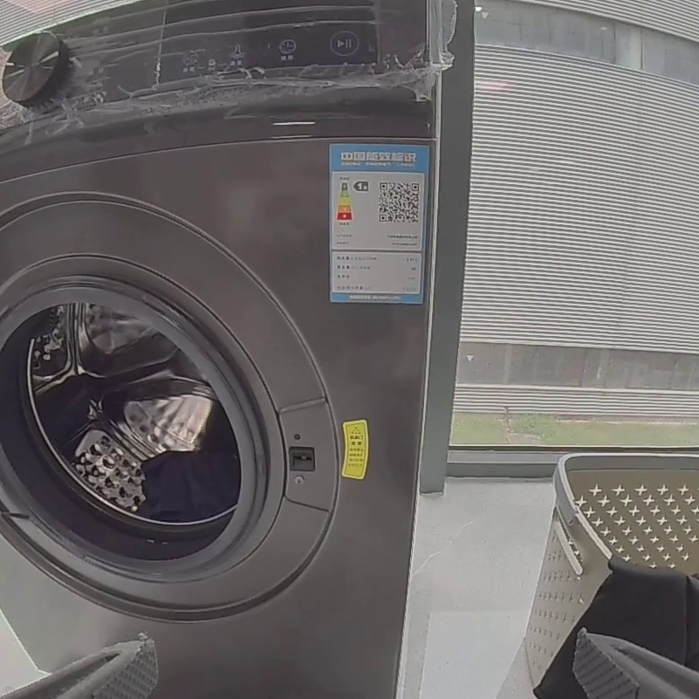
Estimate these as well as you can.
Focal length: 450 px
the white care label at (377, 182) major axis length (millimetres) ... 110
